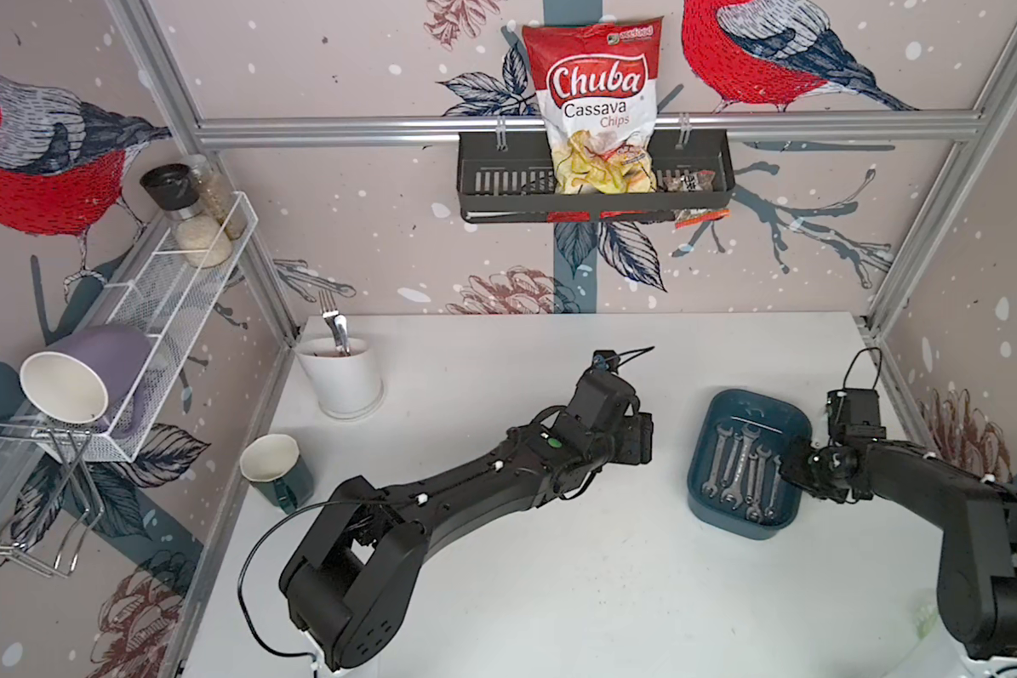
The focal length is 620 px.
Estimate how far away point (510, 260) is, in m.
1.188
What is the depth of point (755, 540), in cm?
93.7
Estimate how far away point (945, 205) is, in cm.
103.4
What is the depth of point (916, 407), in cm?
115.6
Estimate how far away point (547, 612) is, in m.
0.874
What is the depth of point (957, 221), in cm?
104.1
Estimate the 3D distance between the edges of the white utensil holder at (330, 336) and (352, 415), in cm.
14.2
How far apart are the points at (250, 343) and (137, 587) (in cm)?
47.4
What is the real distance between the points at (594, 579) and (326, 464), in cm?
48.7
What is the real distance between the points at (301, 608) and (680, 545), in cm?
59.9
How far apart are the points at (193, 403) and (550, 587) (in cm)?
62.9
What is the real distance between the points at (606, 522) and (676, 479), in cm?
14.6
